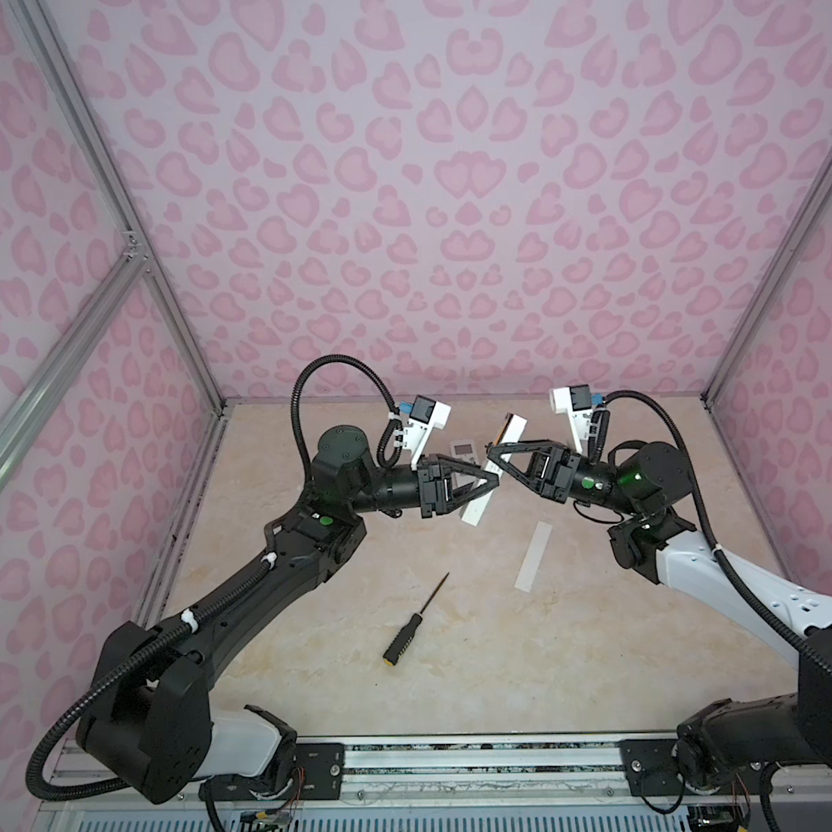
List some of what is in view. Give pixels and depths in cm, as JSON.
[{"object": "black handled screwdriver", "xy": [403, 640], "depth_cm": 85.4}, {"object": "aluminium diagonal frame bar", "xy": [81, 331], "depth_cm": 77.5}]
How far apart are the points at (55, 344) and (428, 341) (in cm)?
66.6
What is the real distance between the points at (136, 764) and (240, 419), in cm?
88.0
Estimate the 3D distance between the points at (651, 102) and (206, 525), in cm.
107.0
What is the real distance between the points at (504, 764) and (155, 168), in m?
1.089
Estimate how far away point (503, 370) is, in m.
1.212
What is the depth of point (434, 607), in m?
0.905
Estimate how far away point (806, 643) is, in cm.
43.7
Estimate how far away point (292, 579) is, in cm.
53.7
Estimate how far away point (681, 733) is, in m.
0.688
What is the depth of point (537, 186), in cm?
90.1
